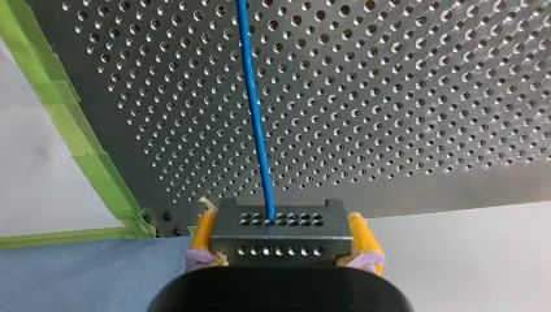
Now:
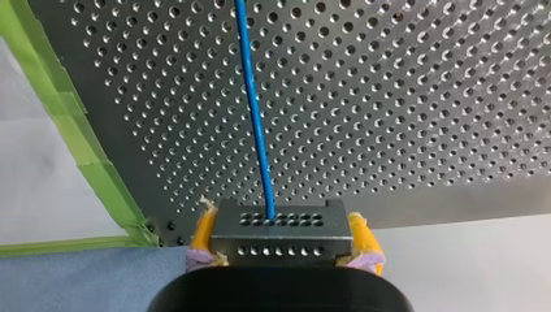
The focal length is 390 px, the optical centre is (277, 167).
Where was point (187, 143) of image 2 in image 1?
[183, 132]
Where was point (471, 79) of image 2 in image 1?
[469, 64]
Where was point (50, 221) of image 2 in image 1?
[45, 213]
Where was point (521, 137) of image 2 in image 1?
[520, 122]
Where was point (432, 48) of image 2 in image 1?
[430, 32]
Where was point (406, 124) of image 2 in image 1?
[404, 110]
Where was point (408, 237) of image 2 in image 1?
[407, 226]
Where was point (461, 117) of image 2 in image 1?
[460, 103]
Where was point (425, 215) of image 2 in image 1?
[423, 203]
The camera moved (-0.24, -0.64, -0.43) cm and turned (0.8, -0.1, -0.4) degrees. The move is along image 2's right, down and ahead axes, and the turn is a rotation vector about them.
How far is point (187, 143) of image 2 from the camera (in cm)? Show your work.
Same point in image 1: (183, 132)
Lens distortion: small
Without the rotation = (183, 132) rotated by (-0.8, 0.1, 0.4) degrees = (184, 137)
Shift in y = 137 − 143 = -6 px, too small to triangulate
Depth ≈ 41.4 cm
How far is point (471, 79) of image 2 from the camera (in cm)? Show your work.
Same point in image 1: (469, 64)
Lens distortion: small
Without the rotation = (469, 64) rotated by (-0.8, 0.1, 0.4) degrees = (470, 71)
Shift in y = 71 − 79 = -8 px, too small to triangulate
Depth ≈ 33.5 cm
